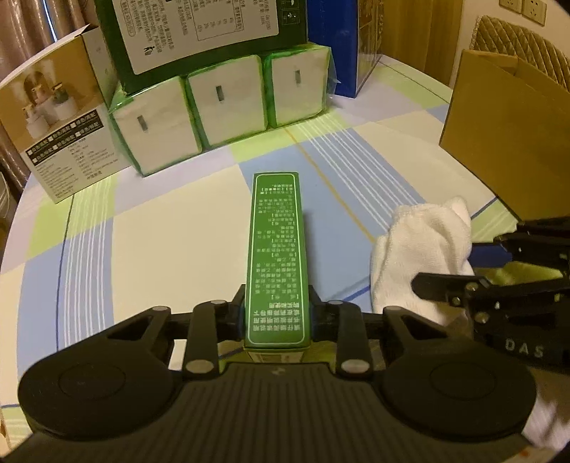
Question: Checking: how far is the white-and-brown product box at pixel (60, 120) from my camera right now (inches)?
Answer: 7.9 in

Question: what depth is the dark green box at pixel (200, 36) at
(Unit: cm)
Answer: 19.4 cm

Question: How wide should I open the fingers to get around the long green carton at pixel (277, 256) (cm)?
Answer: 2.9 cm

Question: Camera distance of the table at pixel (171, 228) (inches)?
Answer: 8.9 in

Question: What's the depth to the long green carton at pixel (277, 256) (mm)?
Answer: 132 mm

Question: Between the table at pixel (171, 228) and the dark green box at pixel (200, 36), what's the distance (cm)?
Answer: 18.3 cm

